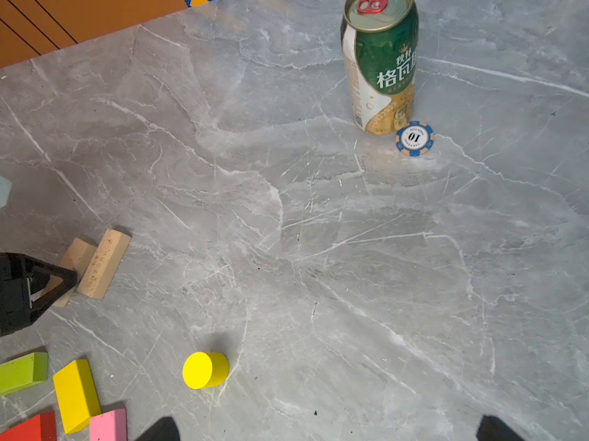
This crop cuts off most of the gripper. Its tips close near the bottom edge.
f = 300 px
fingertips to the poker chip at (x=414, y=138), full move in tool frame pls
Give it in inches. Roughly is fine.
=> Right 4 inches, up 2 inches, forward 11 inches
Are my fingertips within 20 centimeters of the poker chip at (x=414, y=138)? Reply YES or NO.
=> NO
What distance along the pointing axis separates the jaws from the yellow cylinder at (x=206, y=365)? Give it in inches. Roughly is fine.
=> Approximately 6 inches
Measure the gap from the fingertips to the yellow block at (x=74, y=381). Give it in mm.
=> Approximately 350 millimeters
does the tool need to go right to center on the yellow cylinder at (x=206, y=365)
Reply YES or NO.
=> NO
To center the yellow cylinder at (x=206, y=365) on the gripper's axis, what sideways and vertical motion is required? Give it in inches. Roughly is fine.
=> Left 4 inches, down 5 inches
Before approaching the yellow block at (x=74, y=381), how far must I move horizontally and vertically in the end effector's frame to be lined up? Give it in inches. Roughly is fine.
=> Left 10 inches, down 6 inches
